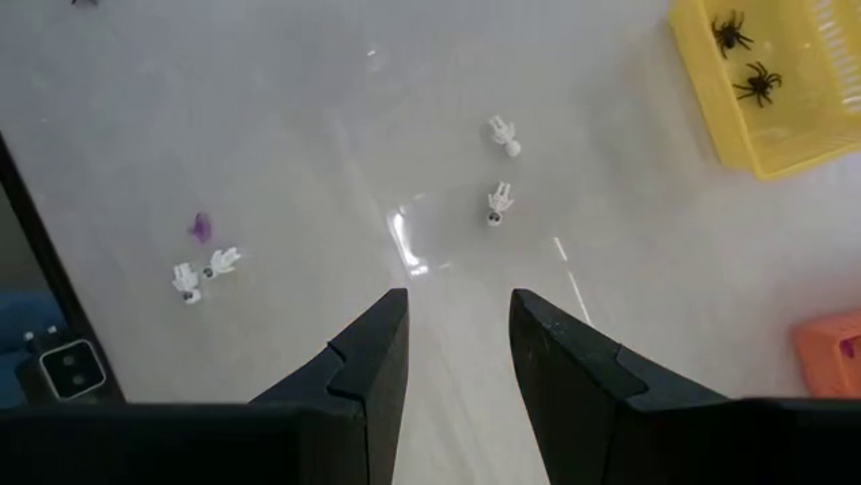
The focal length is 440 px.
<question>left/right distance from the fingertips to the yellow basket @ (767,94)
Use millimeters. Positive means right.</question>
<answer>241</answer>
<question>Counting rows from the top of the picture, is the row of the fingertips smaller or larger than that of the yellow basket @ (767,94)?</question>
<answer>larger</answer>
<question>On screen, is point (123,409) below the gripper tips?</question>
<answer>yes</answer>
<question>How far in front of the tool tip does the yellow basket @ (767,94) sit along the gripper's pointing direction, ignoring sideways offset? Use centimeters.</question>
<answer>24.3</answer>
